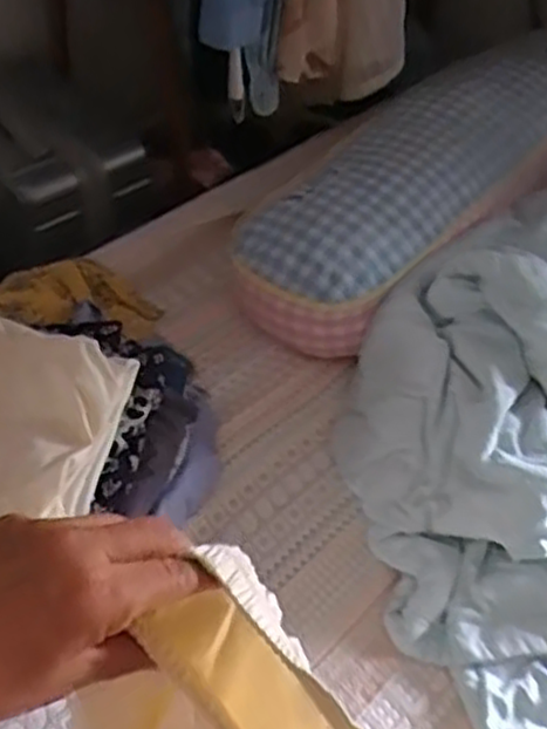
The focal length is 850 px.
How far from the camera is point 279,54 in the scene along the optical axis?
1.178 meters

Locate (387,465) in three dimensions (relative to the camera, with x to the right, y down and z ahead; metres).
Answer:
(0.125, 0.111, 0.944)

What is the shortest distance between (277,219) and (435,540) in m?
0.441

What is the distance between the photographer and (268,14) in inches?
44.30

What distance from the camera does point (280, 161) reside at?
1260mm

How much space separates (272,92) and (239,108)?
6.5 centimetres

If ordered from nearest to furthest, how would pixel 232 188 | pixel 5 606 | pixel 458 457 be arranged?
pixel 5 606 < pixel 458 457 < pixel 232 188

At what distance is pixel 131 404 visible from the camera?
86.2 centimetres

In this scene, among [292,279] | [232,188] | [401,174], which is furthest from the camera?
[232,188]

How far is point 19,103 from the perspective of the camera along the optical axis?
4.167 ft

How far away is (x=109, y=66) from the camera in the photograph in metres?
1.439

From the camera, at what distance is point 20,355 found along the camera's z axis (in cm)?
82.8

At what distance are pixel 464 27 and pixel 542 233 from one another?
81.0cm

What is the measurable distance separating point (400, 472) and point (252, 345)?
275 mm

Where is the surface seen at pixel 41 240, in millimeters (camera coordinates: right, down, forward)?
(-343, -183, 1243)

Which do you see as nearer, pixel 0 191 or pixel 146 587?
pixel 146 587

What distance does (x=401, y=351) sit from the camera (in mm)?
981

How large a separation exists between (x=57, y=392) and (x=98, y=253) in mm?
406

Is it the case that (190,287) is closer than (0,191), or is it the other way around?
(190,287)

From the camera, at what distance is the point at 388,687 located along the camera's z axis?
82.2 cm

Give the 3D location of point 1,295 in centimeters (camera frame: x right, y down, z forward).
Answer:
(-34.1, -8.6, 105.7)

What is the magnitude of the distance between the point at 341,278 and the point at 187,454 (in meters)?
0.277
